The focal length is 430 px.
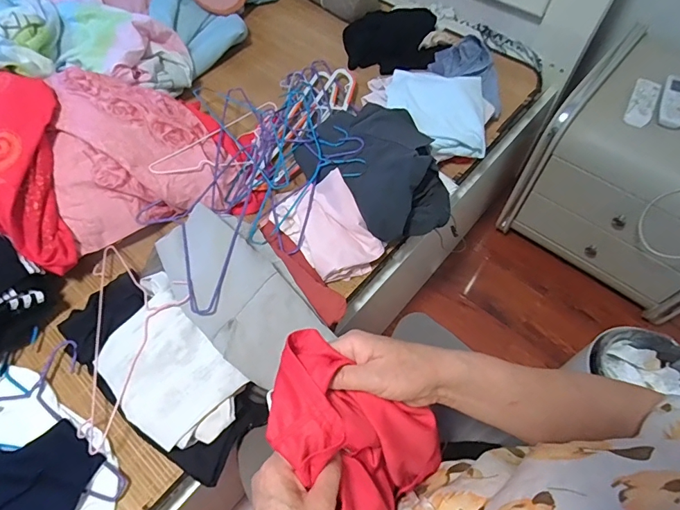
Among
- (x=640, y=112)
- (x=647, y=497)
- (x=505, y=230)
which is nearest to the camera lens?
(x=647, y=497)

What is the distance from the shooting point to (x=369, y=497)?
405 mm

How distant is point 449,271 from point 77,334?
93.3 cm

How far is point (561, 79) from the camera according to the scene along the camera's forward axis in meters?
1.19

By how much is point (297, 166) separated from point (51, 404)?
0.61 metres

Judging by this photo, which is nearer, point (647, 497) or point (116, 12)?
point (647, 497)

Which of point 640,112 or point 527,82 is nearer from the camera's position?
point 640,112

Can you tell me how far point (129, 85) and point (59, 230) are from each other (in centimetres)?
34.5

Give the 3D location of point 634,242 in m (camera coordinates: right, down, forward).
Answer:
(0.679, -0.028, 1.022)

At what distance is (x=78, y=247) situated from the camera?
0.79m

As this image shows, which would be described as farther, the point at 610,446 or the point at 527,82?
the point at 527,82

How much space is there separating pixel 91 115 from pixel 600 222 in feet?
3.71

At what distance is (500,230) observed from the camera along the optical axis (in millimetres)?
1337

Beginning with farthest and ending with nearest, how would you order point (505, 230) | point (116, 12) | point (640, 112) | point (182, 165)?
1. point (505, 230)
2. point (116, 12)
3. point (640, 112)
4. point (182, 165)

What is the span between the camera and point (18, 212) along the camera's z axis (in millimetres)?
733

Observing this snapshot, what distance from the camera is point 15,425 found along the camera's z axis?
2.181 ft

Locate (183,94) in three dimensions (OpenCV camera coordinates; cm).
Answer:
(-39.0, -39.9, 106.3)

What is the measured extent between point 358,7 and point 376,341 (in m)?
1.10

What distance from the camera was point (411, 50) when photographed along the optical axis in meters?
1.09

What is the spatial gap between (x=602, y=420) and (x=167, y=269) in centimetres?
63.6

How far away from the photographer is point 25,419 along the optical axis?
670mm

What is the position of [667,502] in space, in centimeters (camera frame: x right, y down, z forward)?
(19.4, 14.7, 26.3)

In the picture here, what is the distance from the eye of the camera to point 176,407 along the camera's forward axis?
623 mm
